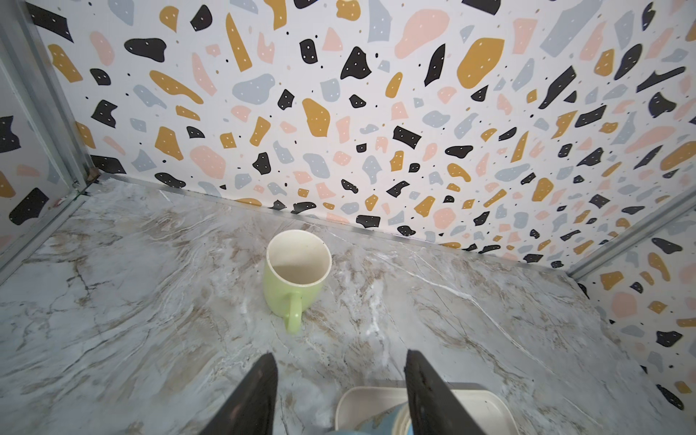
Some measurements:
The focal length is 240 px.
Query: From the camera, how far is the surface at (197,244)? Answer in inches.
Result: 15.2
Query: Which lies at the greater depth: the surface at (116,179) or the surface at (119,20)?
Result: surface at (116,179)
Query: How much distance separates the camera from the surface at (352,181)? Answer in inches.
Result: 19.2
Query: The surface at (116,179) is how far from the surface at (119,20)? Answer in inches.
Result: 9.5
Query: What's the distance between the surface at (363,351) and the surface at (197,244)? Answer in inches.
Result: 11.8
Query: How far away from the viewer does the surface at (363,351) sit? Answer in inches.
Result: 14.2
